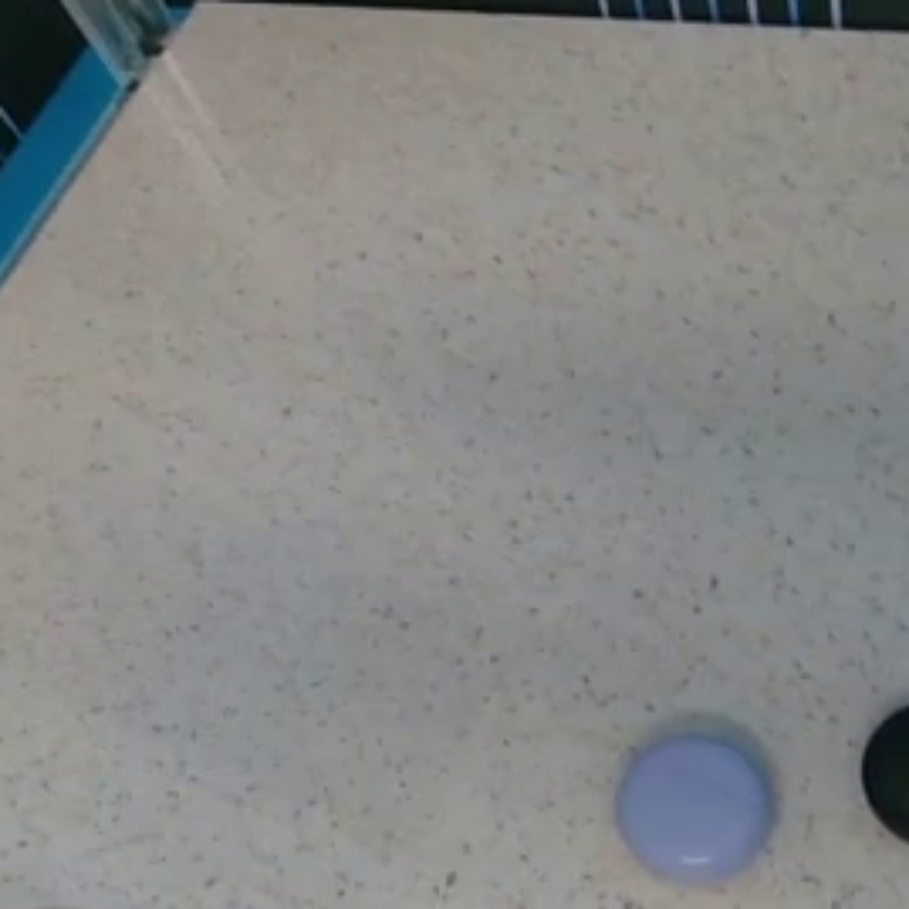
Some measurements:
(1) Assuming grippers parked at each side edge of the image and the closer one picks things up, will the left gripper pick up the lavender round case near [697, 805]?
Solution: no
(2) If the image were mirrored left to right before planning, on which side, right or left, would the lavender round case near [697, 805] appear?
Solution: left
